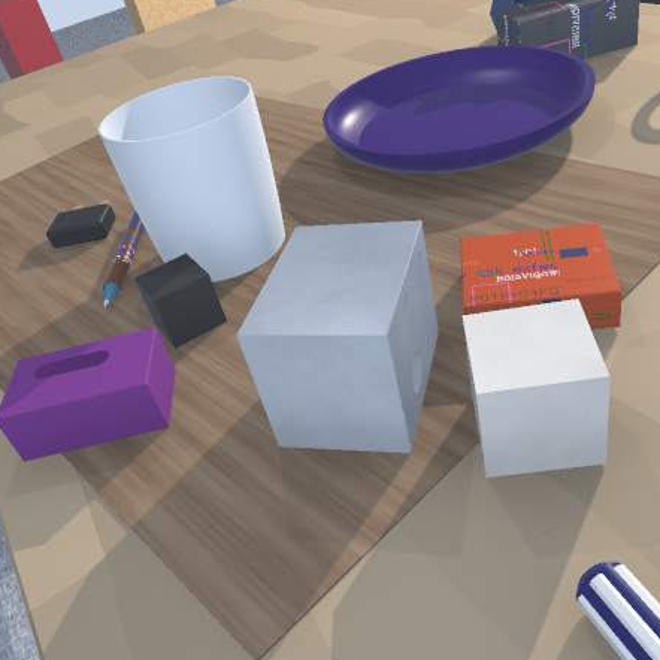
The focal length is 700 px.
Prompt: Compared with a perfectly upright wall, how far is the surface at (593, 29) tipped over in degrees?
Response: 0°

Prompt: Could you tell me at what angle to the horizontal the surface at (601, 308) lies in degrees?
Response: 90°

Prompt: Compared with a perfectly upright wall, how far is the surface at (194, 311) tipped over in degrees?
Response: 0°

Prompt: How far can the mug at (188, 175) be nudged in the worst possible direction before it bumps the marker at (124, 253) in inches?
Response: 0.9 inches

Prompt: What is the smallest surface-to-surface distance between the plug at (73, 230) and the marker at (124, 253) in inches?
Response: 0.7 inches

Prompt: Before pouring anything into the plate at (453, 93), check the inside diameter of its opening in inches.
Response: 7.6 inches

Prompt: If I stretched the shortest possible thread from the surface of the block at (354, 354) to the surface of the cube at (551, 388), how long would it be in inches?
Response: 0.9 inches

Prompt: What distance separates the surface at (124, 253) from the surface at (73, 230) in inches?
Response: 2.6 inches

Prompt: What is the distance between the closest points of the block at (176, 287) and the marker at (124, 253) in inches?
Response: 1.6 inches

